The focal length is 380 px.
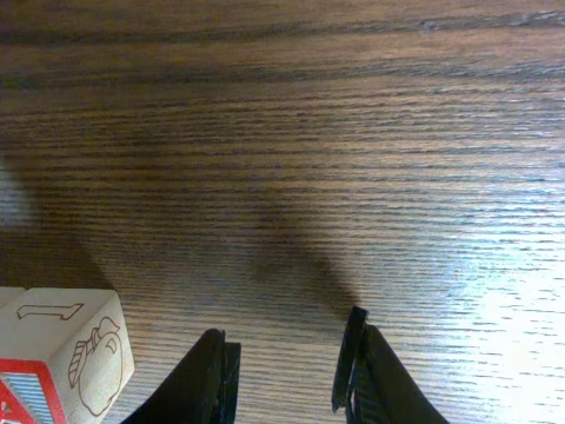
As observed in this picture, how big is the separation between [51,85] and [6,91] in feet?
0.043

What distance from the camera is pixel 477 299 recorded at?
0.316 feet

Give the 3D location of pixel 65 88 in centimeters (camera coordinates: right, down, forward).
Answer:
(-5.3, -3.0, 9.1)

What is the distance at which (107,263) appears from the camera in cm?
10.6

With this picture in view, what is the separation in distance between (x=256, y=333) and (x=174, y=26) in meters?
0.081

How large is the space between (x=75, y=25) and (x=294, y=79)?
5.2cm

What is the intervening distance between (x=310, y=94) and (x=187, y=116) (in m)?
0.029

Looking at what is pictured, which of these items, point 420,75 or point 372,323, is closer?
point 420,75

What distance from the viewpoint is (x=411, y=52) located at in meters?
0.080

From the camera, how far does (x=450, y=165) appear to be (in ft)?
0.284

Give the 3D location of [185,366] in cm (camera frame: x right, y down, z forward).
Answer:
(-1.8, 2.9, 7.0)

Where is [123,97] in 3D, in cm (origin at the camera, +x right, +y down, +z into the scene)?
(-3.8, -2.8, 9.0)

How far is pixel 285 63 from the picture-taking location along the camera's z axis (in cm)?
8.3

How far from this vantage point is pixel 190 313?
108 mm

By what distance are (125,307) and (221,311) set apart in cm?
3.0

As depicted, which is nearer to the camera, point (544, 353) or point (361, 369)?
point (361, 369)

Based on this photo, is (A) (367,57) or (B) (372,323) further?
(B) (372,323)

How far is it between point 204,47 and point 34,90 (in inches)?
1.79

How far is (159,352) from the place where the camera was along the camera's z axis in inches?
4.52

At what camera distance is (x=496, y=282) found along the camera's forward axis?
0.094 metres

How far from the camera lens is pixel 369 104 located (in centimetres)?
8.4
